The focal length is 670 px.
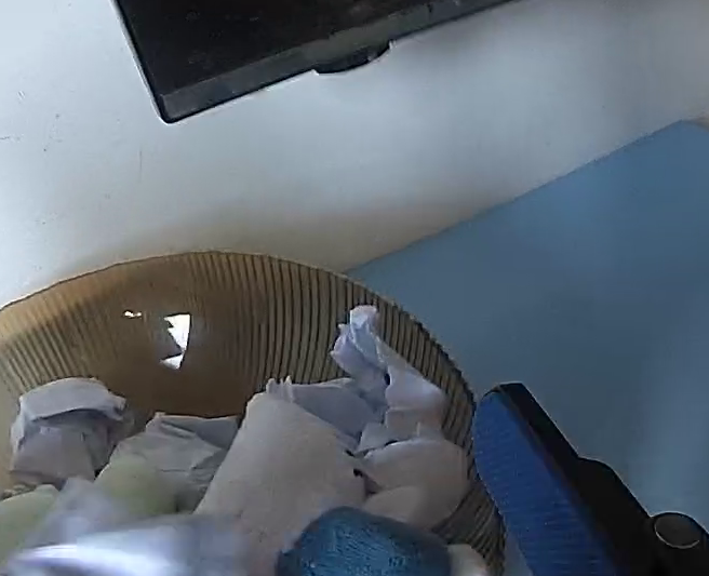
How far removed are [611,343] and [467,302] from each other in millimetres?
73

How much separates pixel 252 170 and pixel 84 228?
0.099m

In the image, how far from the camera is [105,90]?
0.307 metres

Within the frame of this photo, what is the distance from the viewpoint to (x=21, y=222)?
1.065ft

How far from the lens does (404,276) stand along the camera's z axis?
0.333 m

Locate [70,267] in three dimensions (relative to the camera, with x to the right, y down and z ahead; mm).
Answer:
(-158, -9, 349)

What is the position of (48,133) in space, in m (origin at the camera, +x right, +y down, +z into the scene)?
(-0.155, -0.077, 0.306)

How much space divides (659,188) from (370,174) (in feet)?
0.558

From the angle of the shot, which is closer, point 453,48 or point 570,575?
point 570,575

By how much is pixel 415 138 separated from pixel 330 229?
0.075 m

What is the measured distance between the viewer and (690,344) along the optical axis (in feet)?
0.831

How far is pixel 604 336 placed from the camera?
0.271 metres

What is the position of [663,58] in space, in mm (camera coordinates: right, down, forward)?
(228, -151, 420)

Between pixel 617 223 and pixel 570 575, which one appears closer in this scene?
pixel 570 575

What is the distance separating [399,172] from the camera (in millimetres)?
396

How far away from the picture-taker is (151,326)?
0.294 metres

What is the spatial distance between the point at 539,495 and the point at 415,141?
0.321 m

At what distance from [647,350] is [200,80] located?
0.204 meters

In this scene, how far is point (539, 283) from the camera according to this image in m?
0.306

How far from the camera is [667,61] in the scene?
421 mm

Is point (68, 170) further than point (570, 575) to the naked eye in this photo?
Yes
